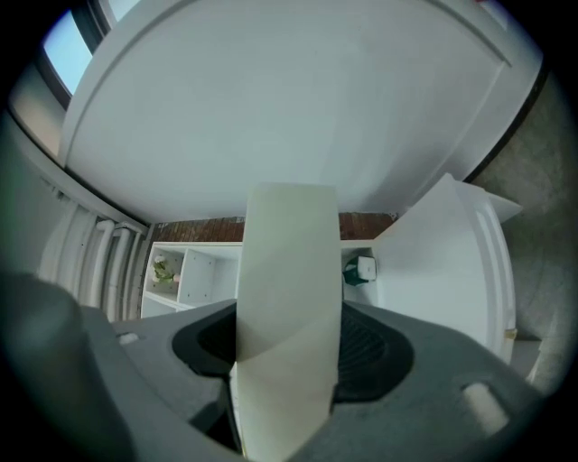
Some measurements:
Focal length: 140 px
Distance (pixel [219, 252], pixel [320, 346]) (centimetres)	69
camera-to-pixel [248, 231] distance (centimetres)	8
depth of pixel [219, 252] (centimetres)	65
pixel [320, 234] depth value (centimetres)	8
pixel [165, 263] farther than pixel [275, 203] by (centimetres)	52
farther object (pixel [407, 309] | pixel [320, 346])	pixel [407, 309]
